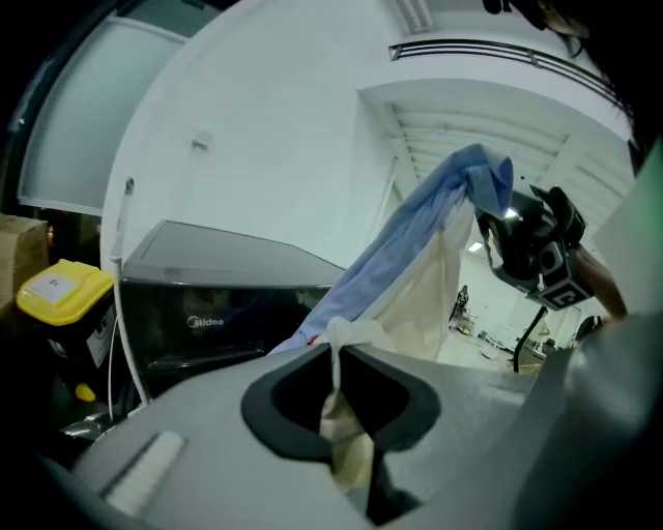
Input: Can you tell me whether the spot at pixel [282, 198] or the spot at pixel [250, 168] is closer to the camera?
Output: spot at pixel [250, 168]
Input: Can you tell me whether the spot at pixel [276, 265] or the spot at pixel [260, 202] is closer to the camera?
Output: spot at pixel [276, 265]
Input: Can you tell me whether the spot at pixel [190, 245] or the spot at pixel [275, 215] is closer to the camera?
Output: spot at pixel [190, 245]
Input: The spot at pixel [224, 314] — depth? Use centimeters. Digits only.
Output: 17.8
